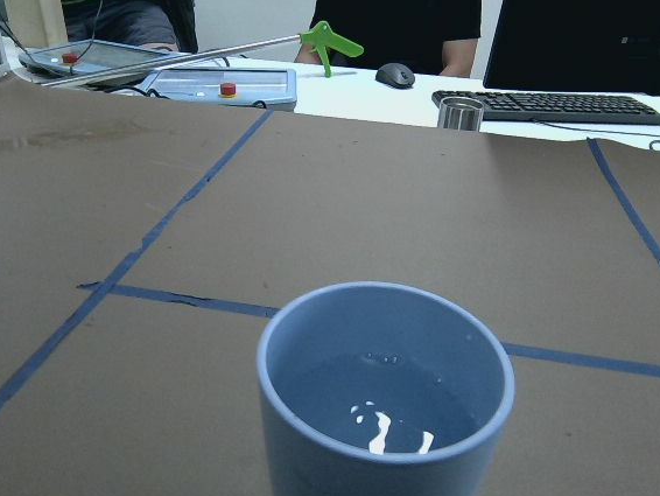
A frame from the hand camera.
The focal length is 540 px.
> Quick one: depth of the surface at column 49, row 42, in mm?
1351
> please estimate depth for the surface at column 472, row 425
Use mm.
186
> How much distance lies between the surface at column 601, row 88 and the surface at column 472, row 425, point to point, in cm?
68.7
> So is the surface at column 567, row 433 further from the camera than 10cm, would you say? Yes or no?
yes
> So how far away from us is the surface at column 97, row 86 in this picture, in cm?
104.7
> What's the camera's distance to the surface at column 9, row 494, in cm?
23.3
